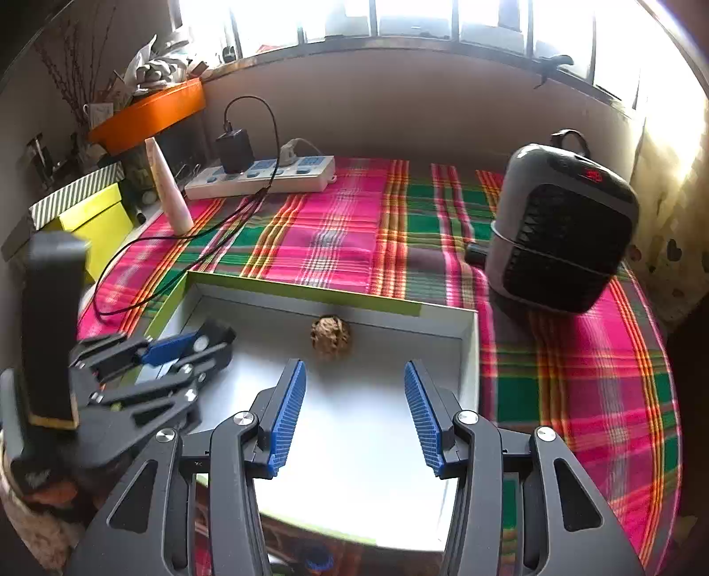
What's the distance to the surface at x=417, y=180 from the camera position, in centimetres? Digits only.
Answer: 35.6
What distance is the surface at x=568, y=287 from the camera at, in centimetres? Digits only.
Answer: 16.3
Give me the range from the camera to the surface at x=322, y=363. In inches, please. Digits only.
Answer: 7.4
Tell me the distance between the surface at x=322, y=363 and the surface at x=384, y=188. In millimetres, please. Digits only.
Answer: 252
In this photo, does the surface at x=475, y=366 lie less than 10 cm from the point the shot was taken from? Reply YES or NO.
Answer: NO
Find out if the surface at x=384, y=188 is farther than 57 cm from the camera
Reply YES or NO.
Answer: NO
